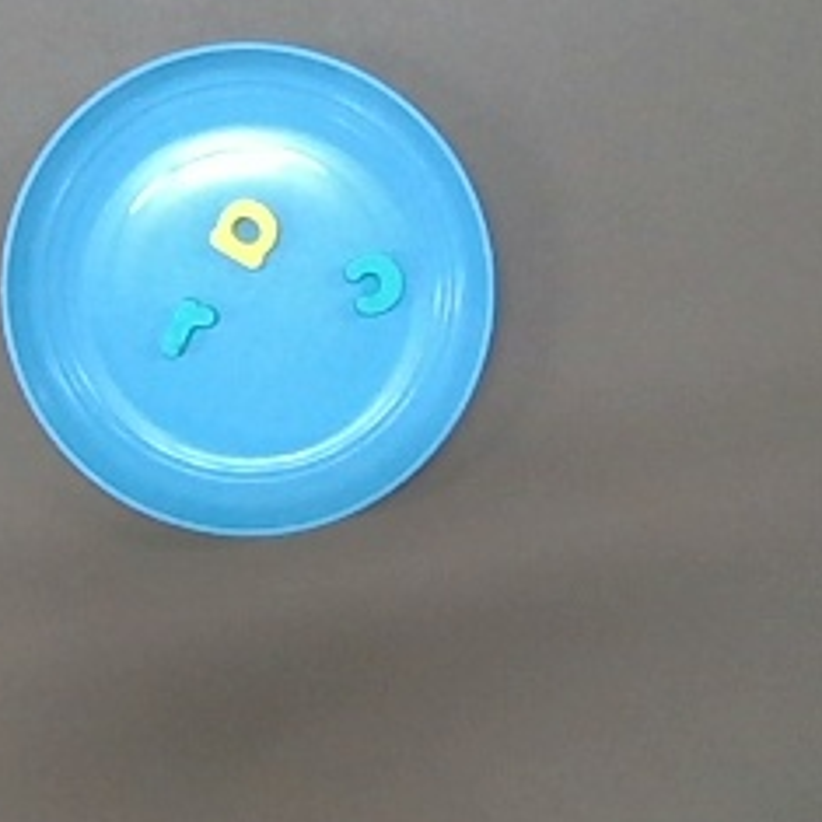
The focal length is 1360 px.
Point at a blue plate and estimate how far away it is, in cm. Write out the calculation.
Position in the image: (246, 260)
Endpoints: (5, 290), (491, 290)
Size in the image = 491 − 5 = 486 px
True size ≈ 19.5 cm
Depth = focal length × true size ÷ size in the image = 1360 × 19.5 ÷ 486 = 54.6 cm
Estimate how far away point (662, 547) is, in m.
0.58
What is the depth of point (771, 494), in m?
0.57
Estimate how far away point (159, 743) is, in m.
0.60
